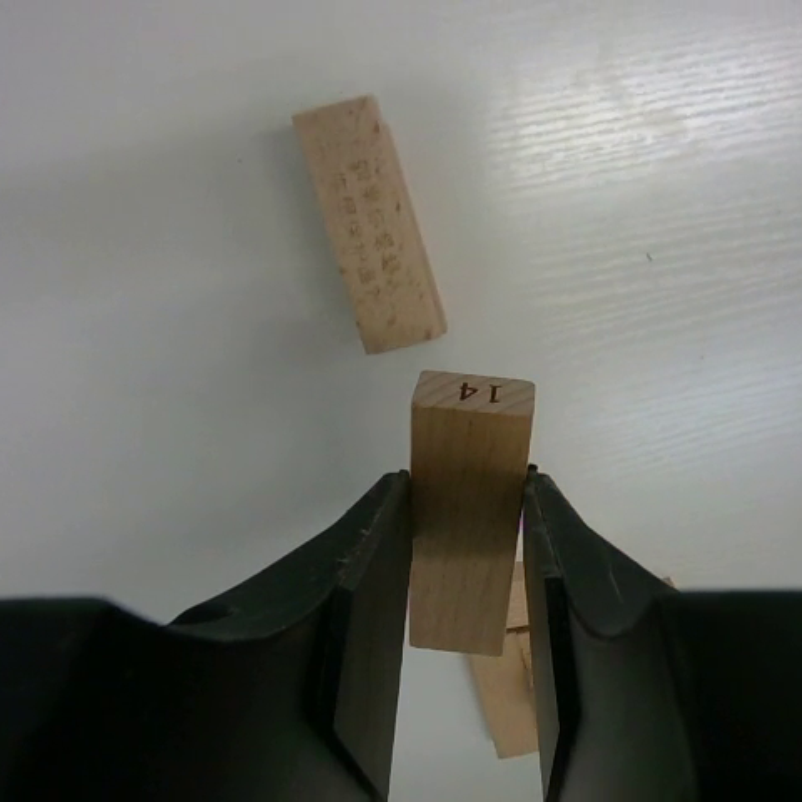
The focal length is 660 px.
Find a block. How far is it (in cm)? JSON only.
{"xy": [346, 141], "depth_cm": 19.5}
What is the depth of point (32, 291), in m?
0.242
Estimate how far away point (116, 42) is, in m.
0.216
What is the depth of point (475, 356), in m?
0.260
